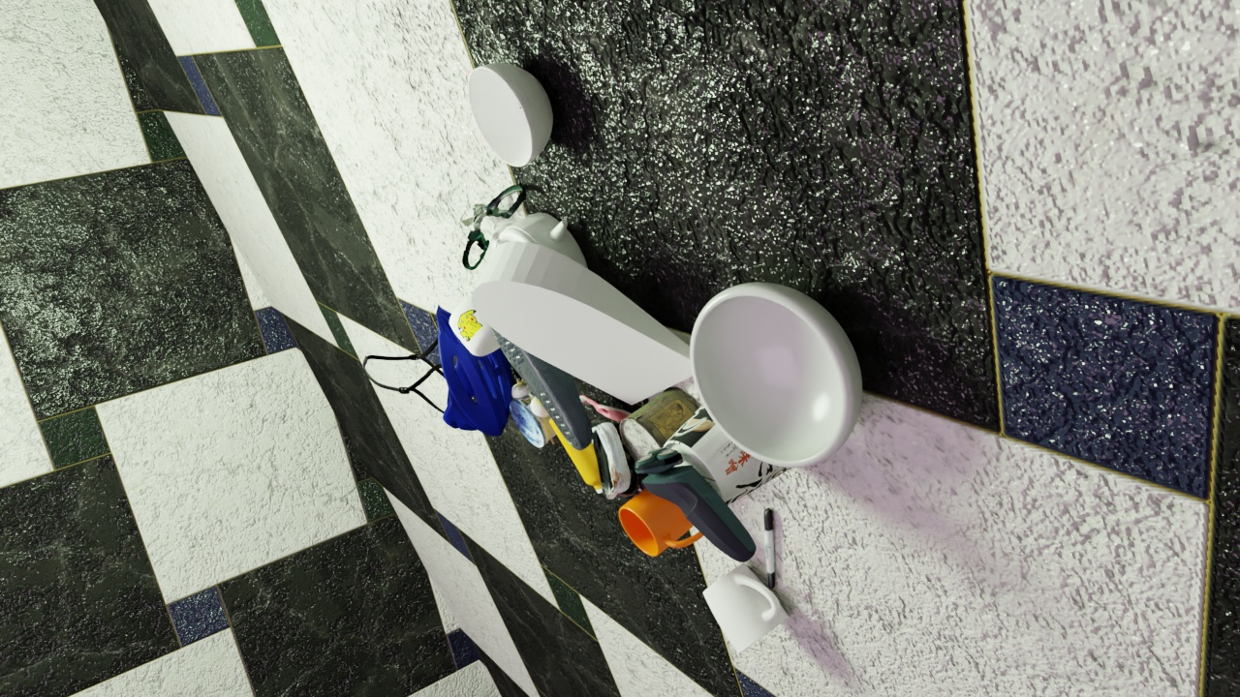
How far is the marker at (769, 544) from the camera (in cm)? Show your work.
Edge pixels: (769, 508), (772, 590)
Real span across the line of sight: about 10.0 cm
Span in the image = sqrt((772 - 769)^2 + (590 - 508)^2) = 82 px
Focal length: about 890 px
Depth = focal length * real span / span in the image = 890 * 10.0 / 82 = 108.5 cm
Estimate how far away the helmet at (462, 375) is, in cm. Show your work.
Edge pixels: (435, 312), (510, 416)
Real span across the line of sight: about 20.7 cm
Span in the image = sqrt((510 - 435)^2 + (416 - 312)^2) = 128 px
Depth = focal length * real span / span in the image = 890 * 20.7 / 128 = 143.9 cm
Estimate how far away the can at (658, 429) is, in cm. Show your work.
Edge pixels: (624, 448), (691, 396)
Real span across the line of sight: about 10.3 cm
Span in the image = sqrt((691 - 624)^2 + (448 - 396)^2) = 85 px
Depth = focal length * real span / span in the image = 890 * 10.3 / 85 = 107.8 cm
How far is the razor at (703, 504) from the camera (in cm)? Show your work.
Edge pixels: (641, 460), (755, 552)
Real span across the line of sight: about 14.2 cm
Span in the image = sqrt((755 - 641)^2 + (552 - 460)^2) = 146 px
Depth = focal length * real span / span in the image = 890 * 14.2 / 146 = 86.6 cm
